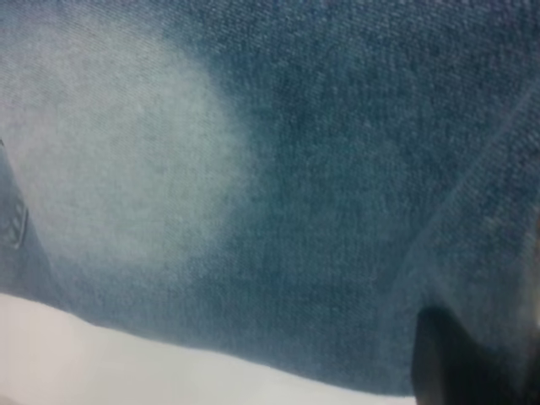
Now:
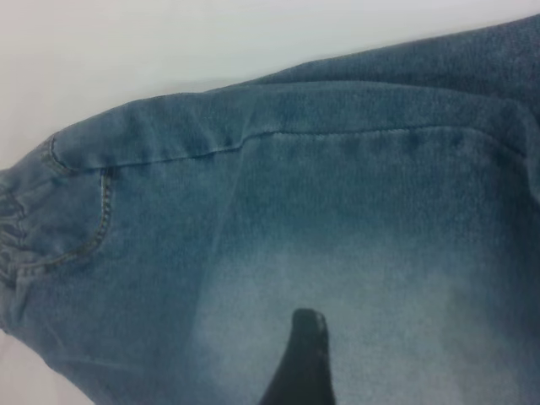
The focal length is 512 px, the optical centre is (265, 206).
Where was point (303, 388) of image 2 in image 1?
on the gripper
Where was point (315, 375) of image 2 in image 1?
on the gripper
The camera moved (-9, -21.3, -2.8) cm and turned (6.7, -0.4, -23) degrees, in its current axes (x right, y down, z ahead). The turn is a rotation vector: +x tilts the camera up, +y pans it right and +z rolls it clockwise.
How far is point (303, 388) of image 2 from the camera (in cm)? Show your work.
Same point in image 1: it moves with the camera, so can't triangulate
Estimated depth ≈ 9.0 cm
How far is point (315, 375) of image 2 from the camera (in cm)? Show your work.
Same point in image 1: it moves with the camera, so can't triangulate
Estimated depth ≈ 9.5 cm
